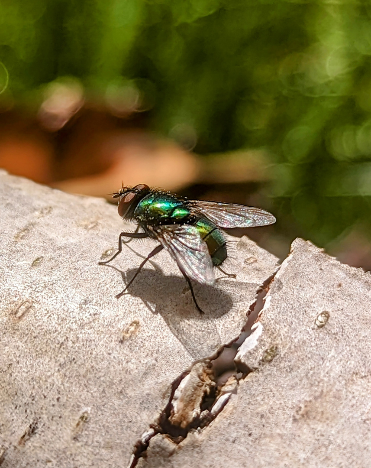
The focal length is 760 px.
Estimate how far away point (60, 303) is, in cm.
4.1
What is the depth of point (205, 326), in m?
0.04
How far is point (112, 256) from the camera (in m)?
0.05
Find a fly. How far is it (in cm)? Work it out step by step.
Position in the image: (184, 230)
Edges: (118, 213), (274, 222)
Apparent size = sqrt((274 - 118)^2 + (222 - 213)^2) = 156 px
Real size ≈ 1.1 cm
Distance = focal length * real size / apparent size = 760 * 1.1 / 156 = 5.4 cm
